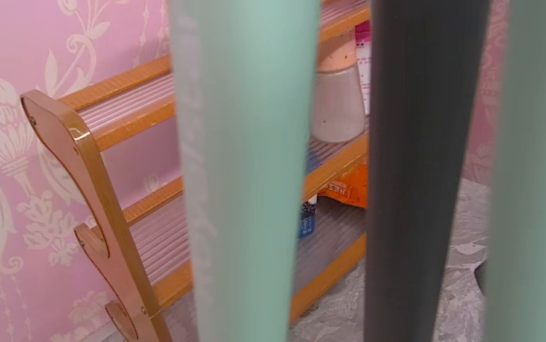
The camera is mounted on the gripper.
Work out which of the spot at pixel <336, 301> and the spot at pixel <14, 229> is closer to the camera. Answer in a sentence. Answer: Of the spot at pixel <336, 301> and the spot at pixel <14, 229>, the one in front from the camera's view is the spot at pixel <14, 229>.
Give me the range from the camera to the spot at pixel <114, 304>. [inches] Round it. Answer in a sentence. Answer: The spot at pixel <114, 304> appears at a camera distance of 19 inches.
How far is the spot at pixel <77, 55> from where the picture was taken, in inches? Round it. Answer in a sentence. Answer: The z-distance from the camera to the spot at pixel <77, 55> is 16 inches.
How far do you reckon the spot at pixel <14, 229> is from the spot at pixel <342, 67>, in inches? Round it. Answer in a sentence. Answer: The actual distance between the spot at pixel <14, 229> and the spot at pixel <342, 67> is close to 15 inches.
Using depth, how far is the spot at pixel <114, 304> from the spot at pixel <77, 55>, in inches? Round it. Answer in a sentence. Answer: A straight line from the spot at pixel <114, 304> to the spot at pixel <77, 55> would be 11 inches long.
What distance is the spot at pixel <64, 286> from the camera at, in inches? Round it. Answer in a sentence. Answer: The z-distance from the camera to the spot at pixel <64, 286> is 18 inches.
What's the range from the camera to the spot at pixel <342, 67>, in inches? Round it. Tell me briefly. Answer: The spot at pixel <342, 67> sits 18 inches from the camera.
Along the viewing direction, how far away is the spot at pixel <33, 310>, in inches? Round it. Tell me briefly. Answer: The spot at pixel <33, 310> sits 18 inches from the camera.
